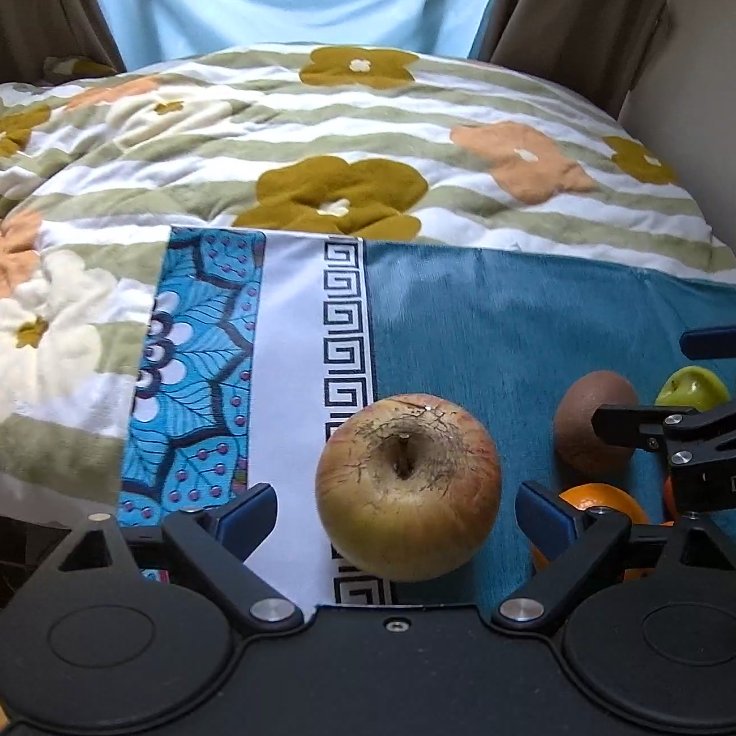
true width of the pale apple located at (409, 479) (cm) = 6
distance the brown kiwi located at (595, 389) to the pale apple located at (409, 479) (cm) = 13
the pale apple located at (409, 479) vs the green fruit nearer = pale apple
